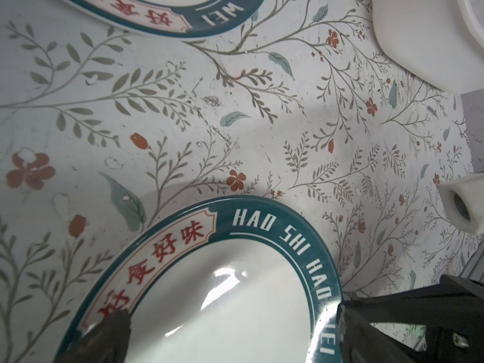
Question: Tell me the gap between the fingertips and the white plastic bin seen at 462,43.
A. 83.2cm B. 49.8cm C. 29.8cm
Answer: C

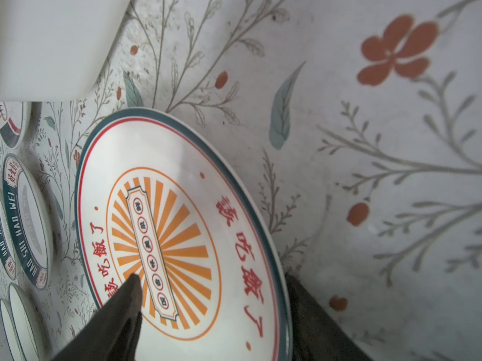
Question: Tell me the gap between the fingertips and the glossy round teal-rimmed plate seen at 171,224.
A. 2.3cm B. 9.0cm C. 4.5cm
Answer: C

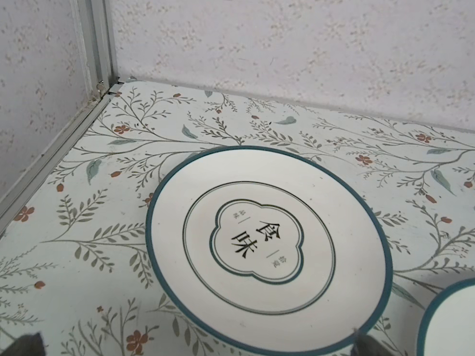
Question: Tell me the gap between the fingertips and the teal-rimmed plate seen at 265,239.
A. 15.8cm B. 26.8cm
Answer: A

